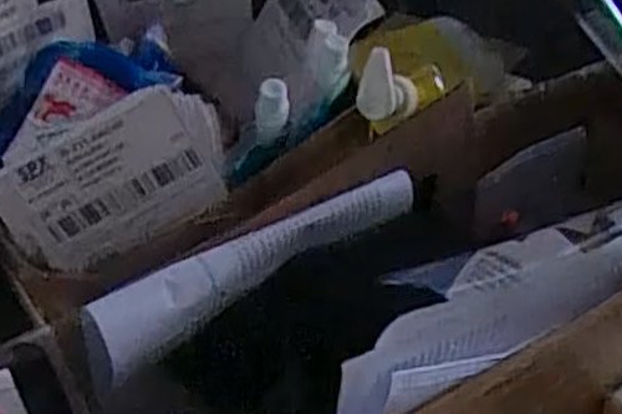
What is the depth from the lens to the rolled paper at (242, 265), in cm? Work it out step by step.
Edges: (87, 361), (406, 170)
True size across the view ≈ 22.2 cm
Apparent size = √((406 - 87)² + (361 - 170)²) = 372 px
Focal length ≈ 860 px
Depth = focal length × true size / apparent size = 860 × 22.2 / 372 = 51.3 cm
